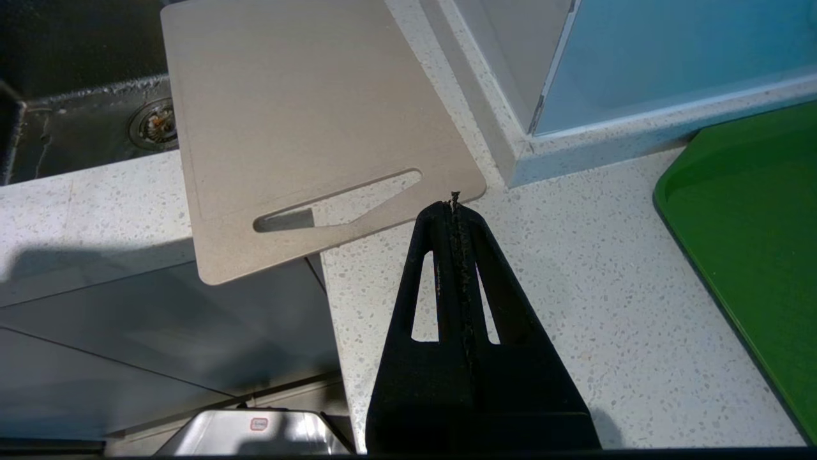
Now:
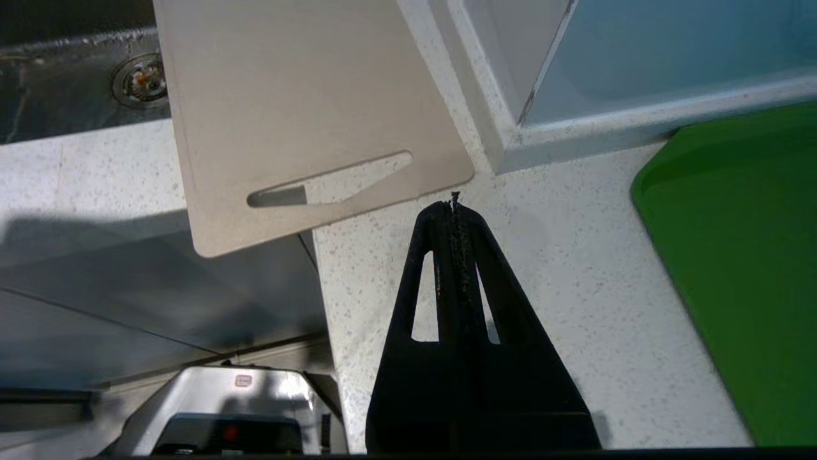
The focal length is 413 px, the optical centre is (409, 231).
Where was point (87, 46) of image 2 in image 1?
[107, 95]
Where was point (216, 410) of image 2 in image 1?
[231, 453]
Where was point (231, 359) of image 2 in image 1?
[247, 402]
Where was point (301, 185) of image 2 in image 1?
[308, 208]
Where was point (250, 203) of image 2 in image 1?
[256, 228]
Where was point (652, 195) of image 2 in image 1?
[676, 201]
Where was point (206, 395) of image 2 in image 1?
[221, 440]
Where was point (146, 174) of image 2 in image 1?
[153, 204]
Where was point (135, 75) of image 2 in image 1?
[151, 119]
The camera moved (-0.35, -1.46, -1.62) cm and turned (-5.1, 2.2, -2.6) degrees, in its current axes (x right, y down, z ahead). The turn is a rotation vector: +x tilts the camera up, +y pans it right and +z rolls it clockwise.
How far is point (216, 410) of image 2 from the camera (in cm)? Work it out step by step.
Match in image 1: (231, 453)
Lens distortion: small
Without the rotation = (231, 453) rotated by (5.1, -2.2, 2.6) degrees = (211, 403)
Parallax in y = 403 − 410 = -7 px, too small to triangulate
Depth ≈ 83.8 cm
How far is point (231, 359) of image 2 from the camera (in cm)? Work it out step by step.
Match in image 1: (247, 402)
Lens distortion: small
Without the rotation = (247, 402) rotated by (5.1, -2.2, 2.6) degrees = (227, 355)
Parallax in x = 227 − 231 = -4 px, too small to triangulate
Depth ≈ 105.4 cm
